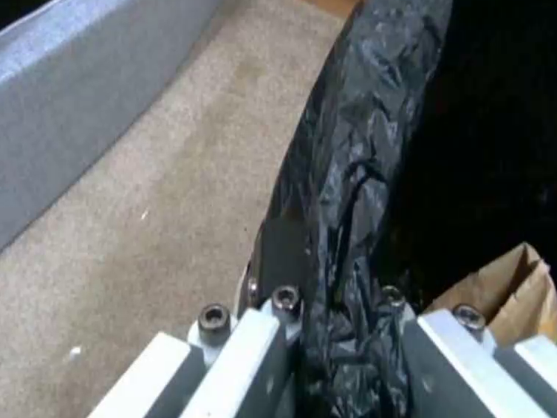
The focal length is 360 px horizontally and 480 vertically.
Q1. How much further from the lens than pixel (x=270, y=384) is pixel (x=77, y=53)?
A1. 363 mm

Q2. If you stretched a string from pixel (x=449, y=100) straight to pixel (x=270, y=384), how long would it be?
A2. 171 mm

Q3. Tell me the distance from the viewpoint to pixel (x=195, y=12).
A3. 635 mm

